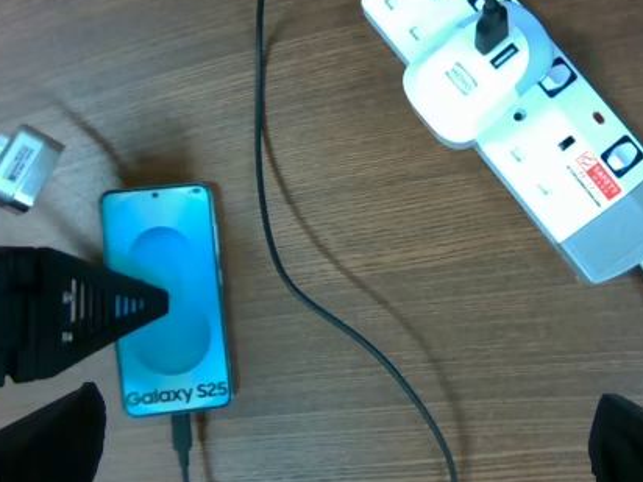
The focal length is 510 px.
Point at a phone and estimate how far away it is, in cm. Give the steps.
Position in the image: (159, 225)
Opposite edges: (155, 188), (178, 410)
Apparent size = √((178 − 155)² + (410 − 188)²) = 223 px
Physical size ≈ 14.1 cm
Depth = focal length × physical size / apparent size = 510 × 14.1 / 223 = 32.2 cm
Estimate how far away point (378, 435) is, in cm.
31.4
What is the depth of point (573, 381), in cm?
29.0
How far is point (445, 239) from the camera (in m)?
0.30
